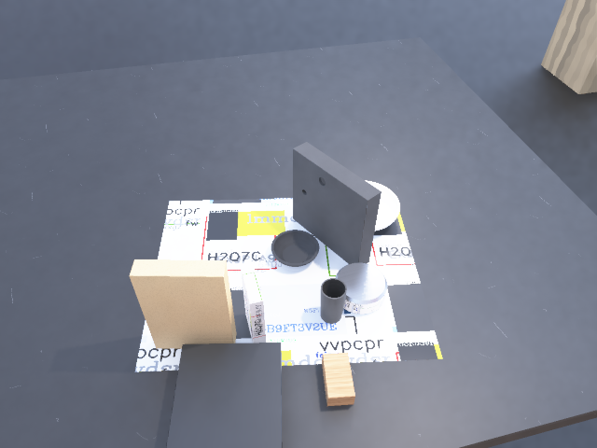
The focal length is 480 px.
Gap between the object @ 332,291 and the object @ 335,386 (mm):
65 millimetres
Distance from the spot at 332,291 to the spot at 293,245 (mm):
146 millimetres
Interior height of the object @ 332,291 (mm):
64 millimetres
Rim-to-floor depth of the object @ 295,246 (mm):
19 millimetres
